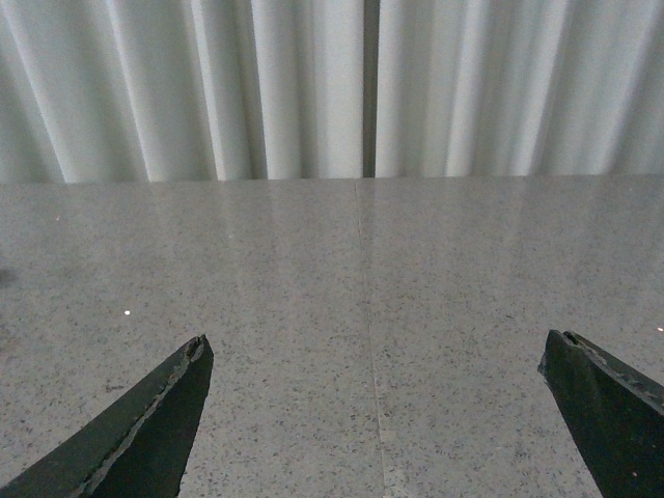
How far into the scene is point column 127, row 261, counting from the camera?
~46.1 centimetres.
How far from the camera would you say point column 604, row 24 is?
~60.2 centimetres.
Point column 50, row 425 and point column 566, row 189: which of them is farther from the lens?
Point column 566, row 189.
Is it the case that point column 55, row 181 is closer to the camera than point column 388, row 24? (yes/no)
No.
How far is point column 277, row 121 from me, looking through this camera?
~65.7 centimetres.
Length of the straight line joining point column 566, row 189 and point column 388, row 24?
~36.3 centimetres.
